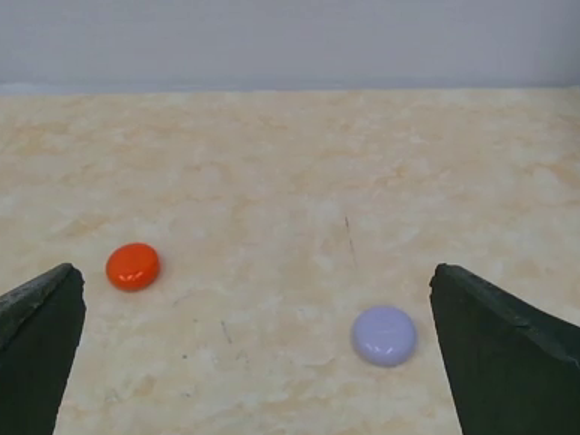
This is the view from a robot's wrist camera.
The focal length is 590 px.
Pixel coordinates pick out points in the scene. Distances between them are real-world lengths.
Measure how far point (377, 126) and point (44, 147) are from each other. 15.7 inches
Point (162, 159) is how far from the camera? 26.1 inches
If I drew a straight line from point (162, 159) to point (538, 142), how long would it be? 16.4 inches
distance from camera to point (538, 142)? 25.1 inches
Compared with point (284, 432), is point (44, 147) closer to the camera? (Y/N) N
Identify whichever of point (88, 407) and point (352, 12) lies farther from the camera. point (352, 12)
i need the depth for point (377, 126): 26.8 inches
